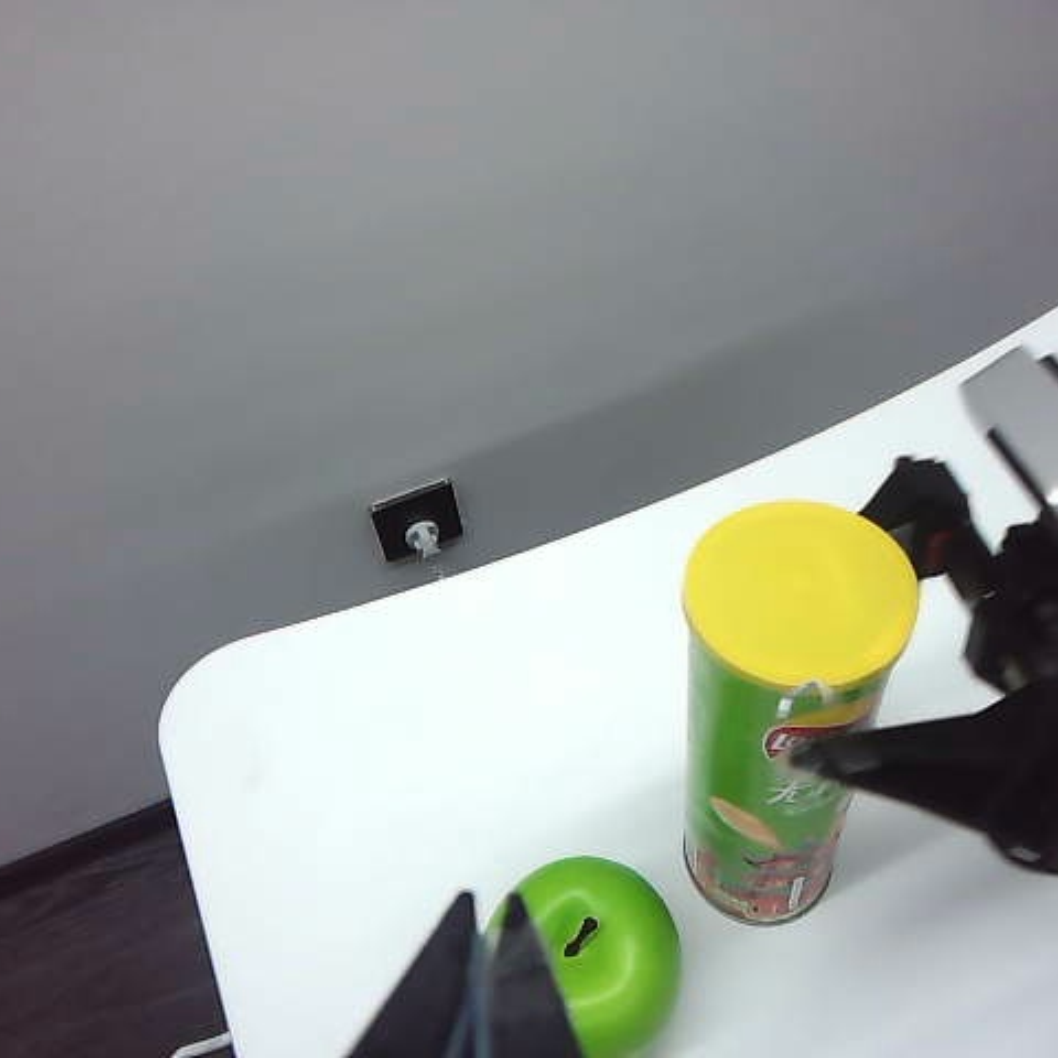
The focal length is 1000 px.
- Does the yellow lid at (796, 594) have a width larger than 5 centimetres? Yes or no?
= yes
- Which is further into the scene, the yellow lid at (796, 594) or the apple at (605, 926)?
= apple
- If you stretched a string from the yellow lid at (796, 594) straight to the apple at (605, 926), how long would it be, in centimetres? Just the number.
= 16.5
